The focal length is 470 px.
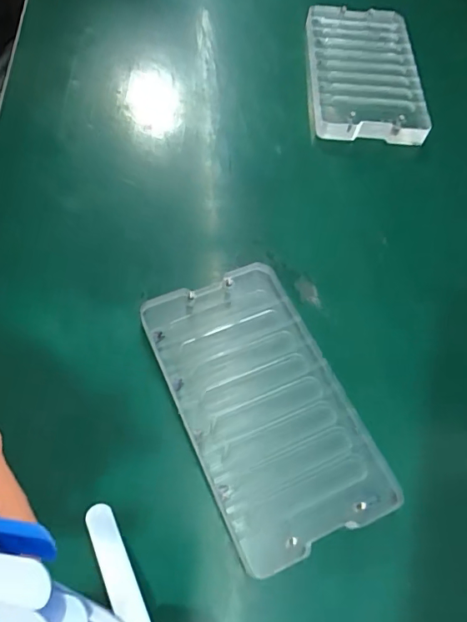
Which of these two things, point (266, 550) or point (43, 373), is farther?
point (43, 373)

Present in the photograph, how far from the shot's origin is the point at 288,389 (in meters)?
0.207

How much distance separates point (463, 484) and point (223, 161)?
20.7 centimetres

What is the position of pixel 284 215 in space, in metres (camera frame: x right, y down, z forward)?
(0.028, -0.053, 0.265)

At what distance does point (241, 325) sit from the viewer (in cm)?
22.0

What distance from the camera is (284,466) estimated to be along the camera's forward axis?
19.1cm

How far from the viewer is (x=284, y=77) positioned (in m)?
0.335

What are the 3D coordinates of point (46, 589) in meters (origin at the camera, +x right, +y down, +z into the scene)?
(-0.039, 0.058, 0.098)

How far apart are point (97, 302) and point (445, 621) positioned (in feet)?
0.650

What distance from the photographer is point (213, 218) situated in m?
0.260

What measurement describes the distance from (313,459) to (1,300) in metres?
0.163

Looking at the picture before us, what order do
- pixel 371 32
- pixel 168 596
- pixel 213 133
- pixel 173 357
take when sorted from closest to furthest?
pixel 168 596 < pixel 173 357 < pixel 213 133 < pixel 371 32

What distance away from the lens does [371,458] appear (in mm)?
197

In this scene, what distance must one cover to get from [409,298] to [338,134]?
0.373 feet

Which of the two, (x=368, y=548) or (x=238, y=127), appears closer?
(x=368, y=548)

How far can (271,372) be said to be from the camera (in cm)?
21.0

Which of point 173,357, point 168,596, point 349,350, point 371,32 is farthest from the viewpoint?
point 371,32

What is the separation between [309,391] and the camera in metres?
0.207

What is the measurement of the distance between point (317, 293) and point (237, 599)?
141 mm

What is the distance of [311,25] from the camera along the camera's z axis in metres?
0.342

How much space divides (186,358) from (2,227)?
12.5 centimetres

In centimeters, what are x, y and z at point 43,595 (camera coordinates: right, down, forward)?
(-3.9, 5.9, 9.7)

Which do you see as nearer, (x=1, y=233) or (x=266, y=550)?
(x=266, y=550)
